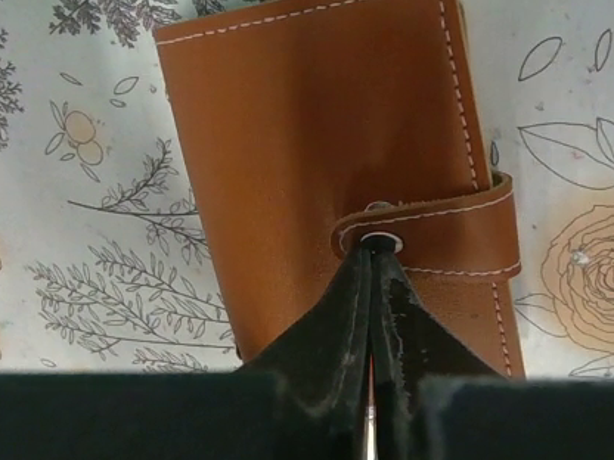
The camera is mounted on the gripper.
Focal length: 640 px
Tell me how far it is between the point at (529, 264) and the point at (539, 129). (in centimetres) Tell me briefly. The distance is about 3.5 cm.
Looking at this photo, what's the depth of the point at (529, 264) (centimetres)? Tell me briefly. 15.5 cm.
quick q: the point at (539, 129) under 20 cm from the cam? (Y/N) Y
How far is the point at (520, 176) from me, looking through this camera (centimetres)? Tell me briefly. 14.7 cm from the camera.
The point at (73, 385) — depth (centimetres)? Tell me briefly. About 3.6 cm from the camera.
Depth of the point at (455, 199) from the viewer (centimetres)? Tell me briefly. 13.9 cm.
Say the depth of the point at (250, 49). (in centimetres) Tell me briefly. 14.4 cm.
